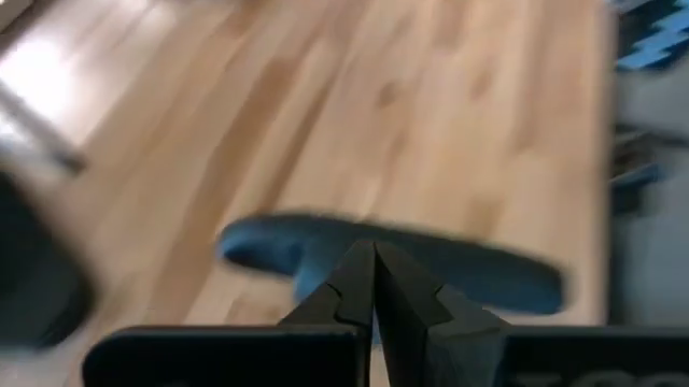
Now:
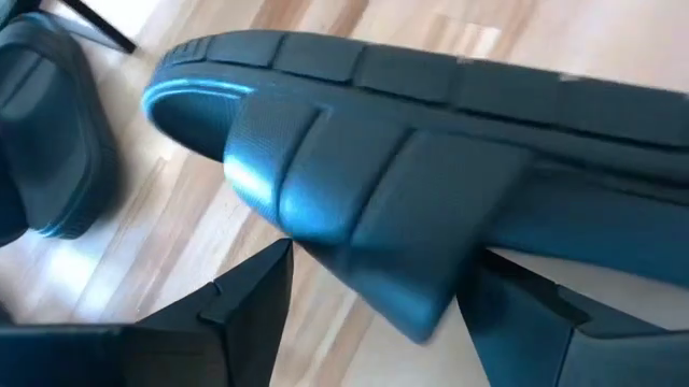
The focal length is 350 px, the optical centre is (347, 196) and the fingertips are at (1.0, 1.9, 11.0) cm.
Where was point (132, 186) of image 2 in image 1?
[104, 297]
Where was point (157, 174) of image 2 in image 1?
[131, 284]
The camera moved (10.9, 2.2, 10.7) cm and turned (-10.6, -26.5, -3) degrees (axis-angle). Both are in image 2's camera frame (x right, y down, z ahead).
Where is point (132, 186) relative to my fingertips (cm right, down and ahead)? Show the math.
In image 1: (104, 297)
Lens distortion: small
With the camera's turn undone = (104, 297) rotated by (10.6, 26.5, 3) degrees = (298, 211)
Shift in x = 298 − 132 = 166 px
Pixels from centre = 298 − 347 = -49 px
Depth = (focal length × move right − pixels from centre × move ahead) / shift = (350 × 10.9 − (-49) × 10.7) / 166 = (3815 − (-524.3)) / 166 = 4339.3 / 166 = 26.1 cm
Right of the camera = (x − centre x) × depth / focal length = (132 − 347) × 26.1 / 350 = -16.0 cm
Down from the camera = (y − centre y) × depth / focal length = (186 − 196) × 26.1 / 350 = -0.7 cm
Offset = (right, down, depth) − fingertips = (-16.0, -0.7, 26.1) − (1.0, 1.9, 11.0) = (-17.0, -2.6, 15.1) cm
If I closed now, would that point be between the fingertips? no
